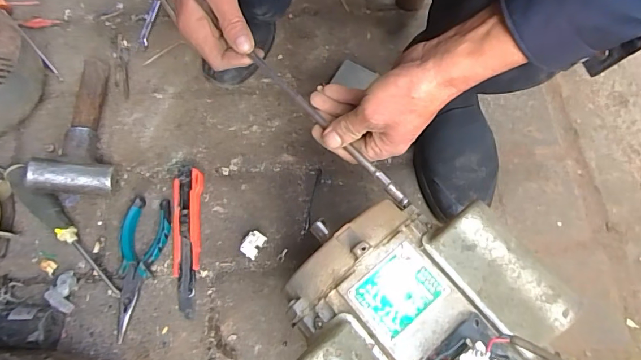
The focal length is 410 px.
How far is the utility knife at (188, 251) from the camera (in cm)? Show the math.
Edge pixels: (189, 167), (182, 313)
Real size parallel to the image plane ≈ 17.5 cm
Size in the image = √((189 - 182)² + (313 - 167)²) = 146 px
Depth = focal length × real size / size in the image = 410 × 17.5 / 146 = 49.1 cm
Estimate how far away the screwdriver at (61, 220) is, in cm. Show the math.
Edge pixels: (0, 171), (107, 274)
Real size parallel to the image plane ≈ 17.6 cm
Size in the image = √((107 - 0)² + (274 - 171)²) = 149 px
Depth = focal length × real size / size in the image = 410 × 17.6 / 149 = 48.4 cm
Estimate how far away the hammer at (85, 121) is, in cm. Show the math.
Edge pixels: (86, 59), (86, 193)
Real size parallel to the image plane ≈ 16.9 cm
Size in the image = 193 - 59 = 134 px
Depth = focal length × real size / size in the image = 410 × 16.9 / 134 = 51.7 cm
